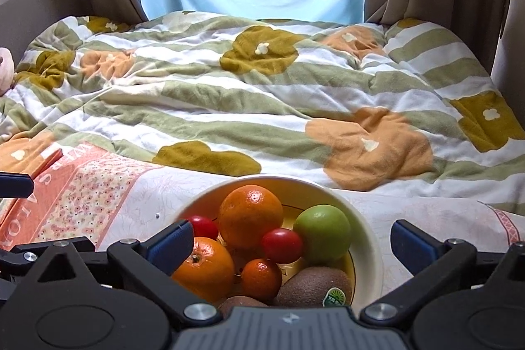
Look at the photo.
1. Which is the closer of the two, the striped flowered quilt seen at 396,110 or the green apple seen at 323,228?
The nearer one is the green apple.
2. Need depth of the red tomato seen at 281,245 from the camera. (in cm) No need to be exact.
Its depth is about 23 centimetres.
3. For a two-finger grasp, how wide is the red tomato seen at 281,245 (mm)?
It's about 33 millimetres across.
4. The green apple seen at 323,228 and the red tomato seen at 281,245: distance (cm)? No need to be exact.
I'd say 4 centimetres.
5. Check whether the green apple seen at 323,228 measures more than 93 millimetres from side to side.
No.
